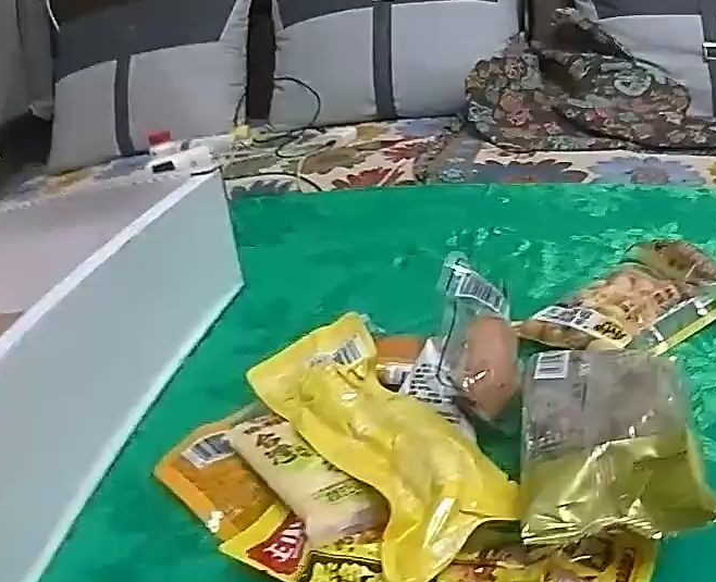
Estimate the distance from the camera to the surface at (383,147). [cm] 116 cm
What's the z-distance of the surface at (219,100) from the camera? [cm] 148 cm
From where this photo was taken, how far away is the surface at (427,51)? [cm] 131 cm
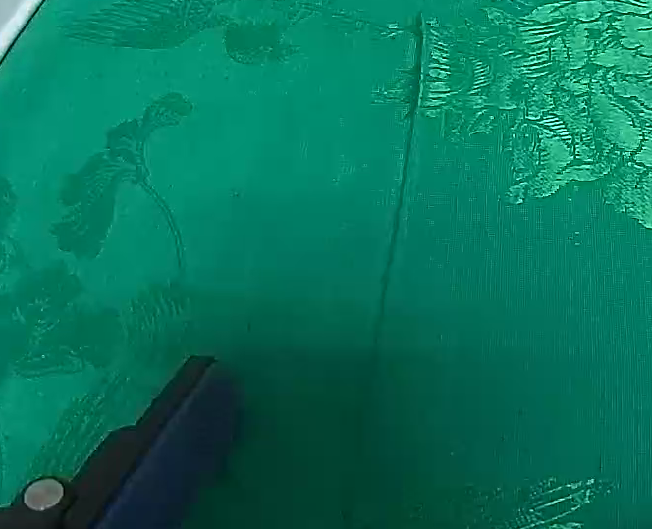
Estimate the distance from the camera to the surface at (414,2). [cm] 17 cm
What's the z-distance of the surface at (559,77) from the camera? [cm] 14 cm
From where this photo was taken, how far away is the surface at (0,390)? [cm] 13 cm
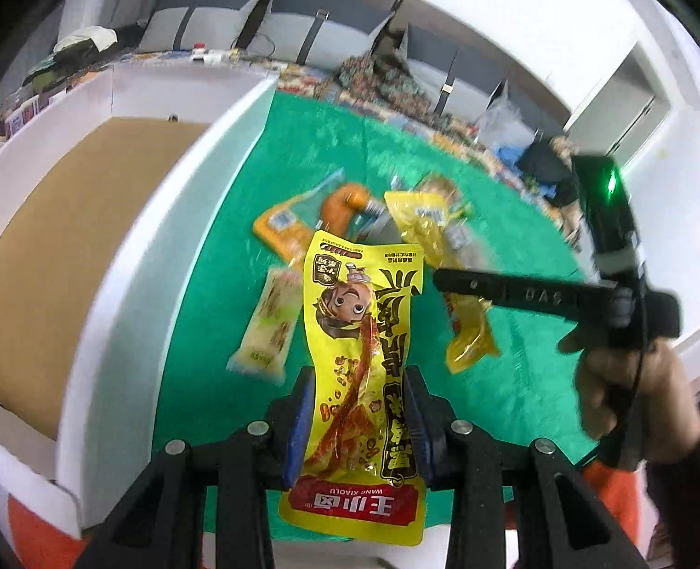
Estimate the distance from the camera to the surface at (260,350). [cm] 20 cm
What's the z-distance of the surface at (463,215) from the camera? [cm] 44 cm
From where this photo was taken, how far away is the surface at (320,300)? [cm] 13 cm
